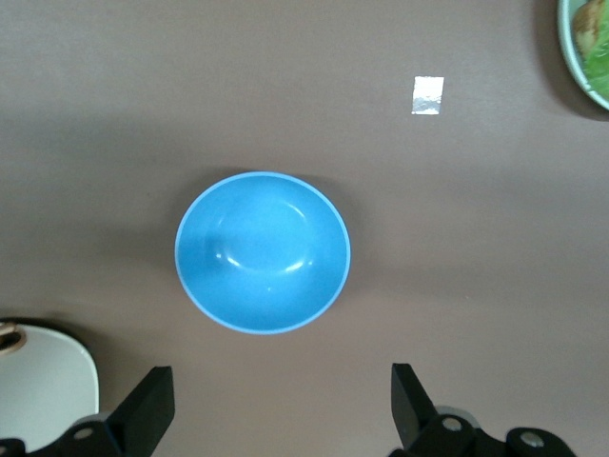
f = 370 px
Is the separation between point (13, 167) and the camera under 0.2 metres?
No
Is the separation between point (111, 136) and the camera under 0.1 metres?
No
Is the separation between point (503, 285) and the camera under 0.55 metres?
Yes
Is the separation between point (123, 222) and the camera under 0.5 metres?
Yes
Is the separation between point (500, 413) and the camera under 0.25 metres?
No
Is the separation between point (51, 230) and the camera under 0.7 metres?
Yes
